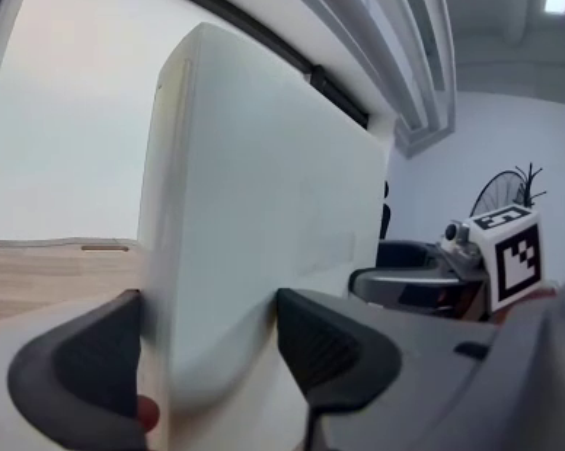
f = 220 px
Report the depth value at the slab at pixel (243, 220). No need to be exact. -> I'd estimate 8 centimetres.
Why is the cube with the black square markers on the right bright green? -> It isn't green; it's white.
Is it more than 60 centimetres from the camera to the spot at (360, 66)? Reply YES or NO. -> YES
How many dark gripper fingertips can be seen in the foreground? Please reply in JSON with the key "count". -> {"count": 2}
What distance separates the spot at (389, 6) from the camera? No need to be exact. -> I'd estimate 81 centimetres.
what is distance between the slab at pixel (243, 220) and the spot at (389, 6)
No need to be exact. -> Looks like 143 centimetres.
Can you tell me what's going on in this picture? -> A gripper with dark fingertips is around a large white slab-like object, with a white cube bearing black markers and other equipment off to the right in a pale room.
